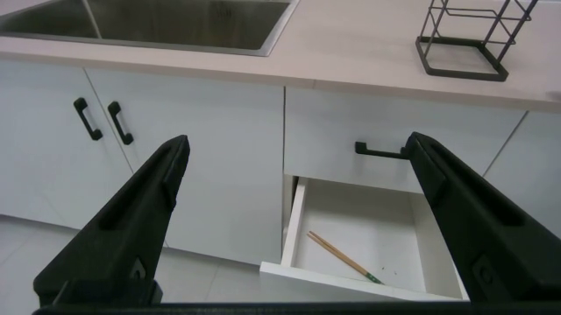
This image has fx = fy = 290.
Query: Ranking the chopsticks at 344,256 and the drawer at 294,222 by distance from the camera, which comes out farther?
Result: The chopsticks
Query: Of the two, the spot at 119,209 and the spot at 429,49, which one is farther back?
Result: The spot at 429,49
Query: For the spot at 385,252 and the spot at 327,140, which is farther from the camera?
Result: The spot at 385,252
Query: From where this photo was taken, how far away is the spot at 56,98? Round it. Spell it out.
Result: Sixty centimetres
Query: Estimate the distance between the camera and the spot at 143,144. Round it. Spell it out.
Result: Sixty-four centimetres
